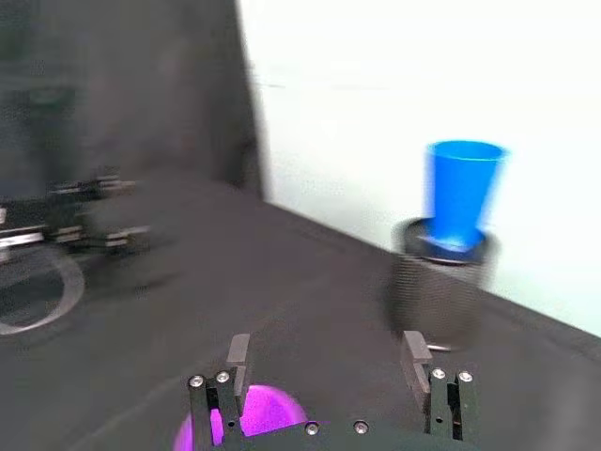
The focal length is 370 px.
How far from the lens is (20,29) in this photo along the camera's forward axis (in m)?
0.63

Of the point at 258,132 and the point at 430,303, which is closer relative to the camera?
the point at 430,303

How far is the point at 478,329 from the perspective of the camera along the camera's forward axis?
0.36m

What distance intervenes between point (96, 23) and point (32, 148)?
0.27 metres

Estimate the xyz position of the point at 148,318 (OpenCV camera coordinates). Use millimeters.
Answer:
(-161, 98, 394)

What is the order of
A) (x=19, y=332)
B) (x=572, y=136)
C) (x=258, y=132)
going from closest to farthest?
(x=19, y=332), (x=572, y=136), (x=258, y=132)

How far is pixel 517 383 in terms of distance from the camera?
0.30 meters

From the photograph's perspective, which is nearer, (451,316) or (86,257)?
(451,316)

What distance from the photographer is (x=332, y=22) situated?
2.476ft

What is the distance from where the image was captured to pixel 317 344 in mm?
354

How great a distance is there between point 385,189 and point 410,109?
179mm

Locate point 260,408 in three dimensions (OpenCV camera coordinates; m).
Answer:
(-0.024, 0.111, 0.224)

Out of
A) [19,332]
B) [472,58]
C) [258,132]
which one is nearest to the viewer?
[19,332]

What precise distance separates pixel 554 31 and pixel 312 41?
18.51 inches

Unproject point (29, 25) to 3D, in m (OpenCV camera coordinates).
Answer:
(-0.470, -0.349, 0.639)

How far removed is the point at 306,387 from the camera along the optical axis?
311mm

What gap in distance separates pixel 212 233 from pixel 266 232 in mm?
82

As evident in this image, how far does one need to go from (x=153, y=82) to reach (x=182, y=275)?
531 mm

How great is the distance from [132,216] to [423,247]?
0.50 m

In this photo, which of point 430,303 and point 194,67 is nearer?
point 430,303

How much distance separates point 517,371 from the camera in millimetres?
316

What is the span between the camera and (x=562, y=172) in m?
0.54

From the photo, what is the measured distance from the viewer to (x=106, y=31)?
0.71 m
